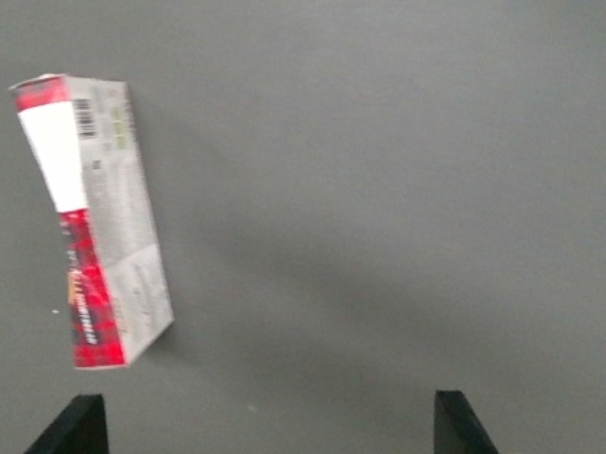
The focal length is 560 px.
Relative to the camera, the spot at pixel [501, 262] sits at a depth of 45.9 cm.
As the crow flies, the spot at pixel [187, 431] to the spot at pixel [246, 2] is 39.0 cm.
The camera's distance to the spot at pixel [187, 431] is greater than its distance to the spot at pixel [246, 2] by 8.7 cm.
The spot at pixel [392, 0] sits 43.1 cm from the camera.
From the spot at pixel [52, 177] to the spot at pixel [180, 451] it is 29.8 cm.
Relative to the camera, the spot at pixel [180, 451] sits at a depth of 54.0 cm.
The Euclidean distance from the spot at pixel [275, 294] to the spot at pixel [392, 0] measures 26.0 cm.
